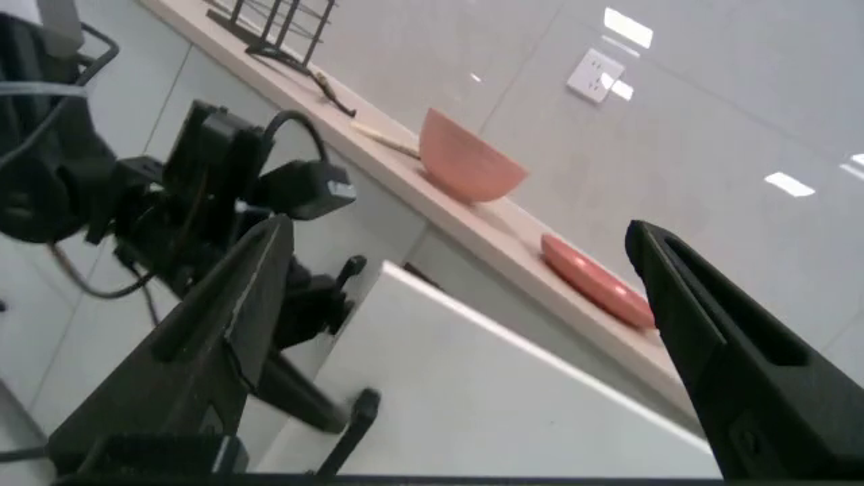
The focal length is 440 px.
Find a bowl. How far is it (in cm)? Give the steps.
Pixel: (473, 170)
Edge pixels: (420, 137), (505, 194)
Span in pixels = sqrt((505 - 420)^2 + (194 - 137)^2) = 102 px
Real span ≈ 12.4 cm
Distance from the camera = focal length * real span / span in pixels = 440 * 12.4 / 102 = 53.5 cm
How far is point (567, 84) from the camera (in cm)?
93.3
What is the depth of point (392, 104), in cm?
108.6
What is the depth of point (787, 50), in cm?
79.1
